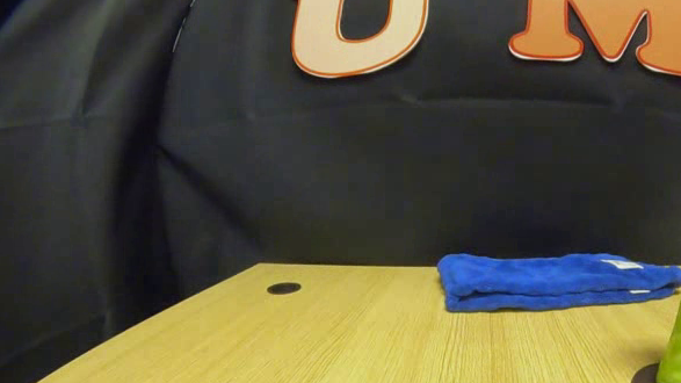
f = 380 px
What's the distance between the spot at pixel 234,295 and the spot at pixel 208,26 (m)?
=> Approximately 0.679 meters
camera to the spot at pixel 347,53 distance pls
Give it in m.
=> Approximately 0.669 meters
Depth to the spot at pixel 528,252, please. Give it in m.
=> Approximately 0.562 meters
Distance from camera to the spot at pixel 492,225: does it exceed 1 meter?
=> Nope
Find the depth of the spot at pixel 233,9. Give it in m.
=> Approximately 0.764 meters
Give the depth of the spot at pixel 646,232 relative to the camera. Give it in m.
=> Approximately 0.467 meters
